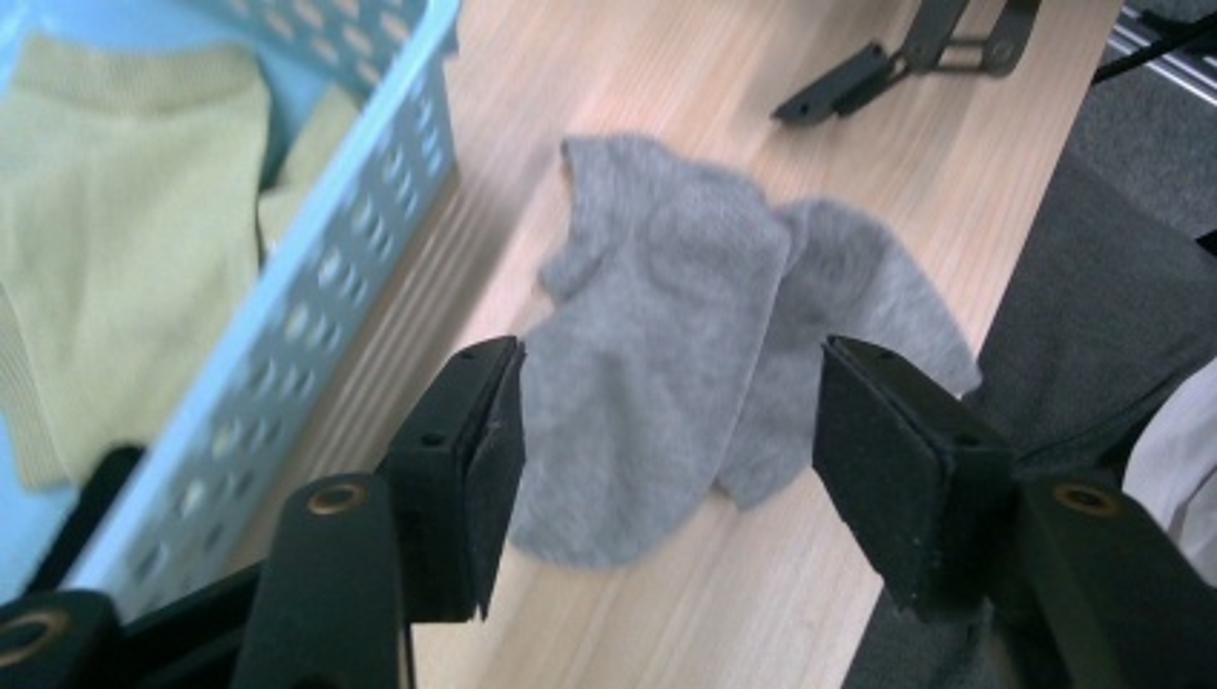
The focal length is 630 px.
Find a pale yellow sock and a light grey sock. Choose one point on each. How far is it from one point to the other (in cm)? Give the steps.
Pale yellow sock: pixel (133, 130), depth ≈ 18.3 cm
Light grey sock: pixel (661, 279), depth ≈ 21.5 cm
Offset in the image plane ≈ 16.4 cm
Depth offset = 21.5 − 18.3 = 3.2 cm
Total distance = √(offset in the image plane² + depth offset²) = √(16.4² + 3.2²) = 16.7 cm
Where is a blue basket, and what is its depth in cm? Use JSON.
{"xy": [374, 47], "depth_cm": 16.9}
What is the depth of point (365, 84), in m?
0.190
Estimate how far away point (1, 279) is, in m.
0.170
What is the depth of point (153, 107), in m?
0.186
